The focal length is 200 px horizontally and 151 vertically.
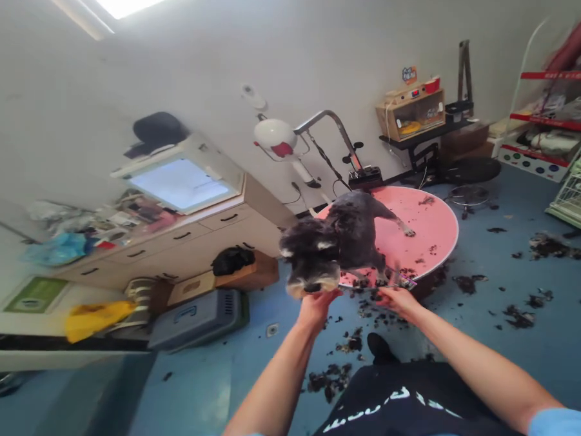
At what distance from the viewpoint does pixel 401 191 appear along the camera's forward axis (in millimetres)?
922

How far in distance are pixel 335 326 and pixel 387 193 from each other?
1.248 metres

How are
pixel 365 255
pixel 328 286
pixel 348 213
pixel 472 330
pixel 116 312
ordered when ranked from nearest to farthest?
pixel 328 286 < pixel 365 255 < pixel 348 213 < pixel 472 330 < pixel 116 312

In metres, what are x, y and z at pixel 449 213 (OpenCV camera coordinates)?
(0.653, -0.027, 0.706)

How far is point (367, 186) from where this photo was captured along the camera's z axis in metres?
1.043

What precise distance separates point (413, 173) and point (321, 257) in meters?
1.889

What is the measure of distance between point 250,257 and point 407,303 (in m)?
1.664

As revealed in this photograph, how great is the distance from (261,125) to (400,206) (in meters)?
0.994

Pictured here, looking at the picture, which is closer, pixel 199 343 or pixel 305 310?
pixel 305 310

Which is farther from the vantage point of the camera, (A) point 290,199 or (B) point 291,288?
(A) point 290,199

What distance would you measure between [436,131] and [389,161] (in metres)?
0.494

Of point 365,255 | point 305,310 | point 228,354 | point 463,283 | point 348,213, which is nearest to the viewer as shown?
point 305,310

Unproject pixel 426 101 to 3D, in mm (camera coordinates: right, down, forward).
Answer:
(910, -1062, 1201)

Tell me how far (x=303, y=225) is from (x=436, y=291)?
1306 millimetres

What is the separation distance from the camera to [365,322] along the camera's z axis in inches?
49.31

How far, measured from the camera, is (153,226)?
2.008 m

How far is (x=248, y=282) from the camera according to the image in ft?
6.569

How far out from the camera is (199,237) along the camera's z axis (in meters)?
1.934

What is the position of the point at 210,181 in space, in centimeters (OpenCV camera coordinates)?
(-67.4, -43.2, 215.0)

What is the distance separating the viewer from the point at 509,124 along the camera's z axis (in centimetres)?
129.5

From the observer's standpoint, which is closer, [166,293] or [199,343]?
[199,343]

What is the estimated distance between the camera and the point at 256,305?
6.388 feet

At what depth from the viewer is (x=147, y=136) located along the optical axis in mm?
1624
